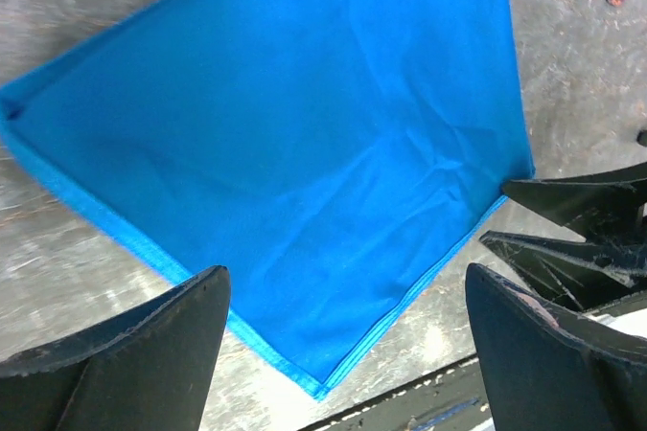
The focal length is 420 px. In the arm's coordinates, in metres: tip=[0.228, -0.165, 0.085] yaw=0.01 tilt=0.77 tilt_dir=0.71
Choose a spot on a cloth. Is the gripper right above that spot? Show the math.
Cloth: pixel (274, 132)
Going straight down, the gripper lands at: (256, 210)
Offset right in the picture ≈ 0.012 m
Offset up in the picture ≈ 0.037 m
Picture right, in the arm's axes = (cos(yaw), sin(yaw)) = (cos(0.01), sin(0.01)) = (1.000, 0.010)
Picture up, in the arm's axes = (-sin(yaw), cos(yaw)) = (-0.010, 1.000)
Move = offset right × picture right + offset up × picture up = 0.012 × (1.000, 0.010) + 0.037 × (-0.010, 1.000) = (0.012, 0.037) m
New position = tip + move = (0.228, -0.165) + (0.012, 0.037) = (0.240, -0.128) m
Distance to move = √(0.012² + 0.037²) = 0.039 m
Lined up (within 0.02 m)? 0.039 ≥ 0.02, so no
